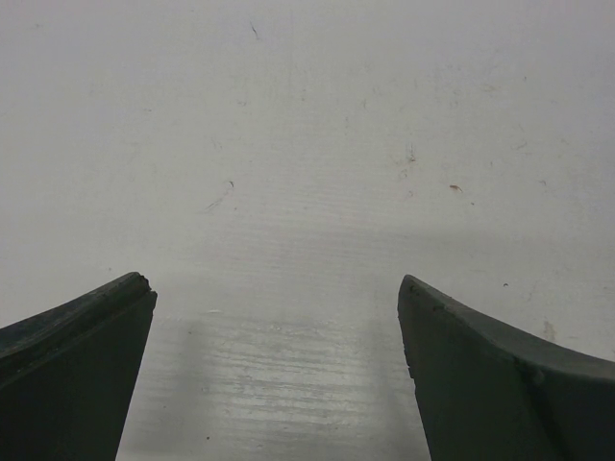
[request] Along the viewing direction, how far away is the point at (375, 30)?
[reply] 28.0 cm
[request] Which has more distance from the camera: the point at (401, 238) or the point at (62, 76)?
[reply] The point at (62, 76)
[request] What depth would a depth sensor at the camera report for the point at (278, 219)?
[reply] 21.1 cm
[request] Check whether the point at (466, 357) lies at a greater depth than the point at (125, 266).
[reply] No
[request] Estimate the camera's range to the point at (538, 272).
[reply] 20.2 cm
[request] How long would a straight line from the point at (62, 76) to the point at (375, 30) be?
[reply] 20.4 cm
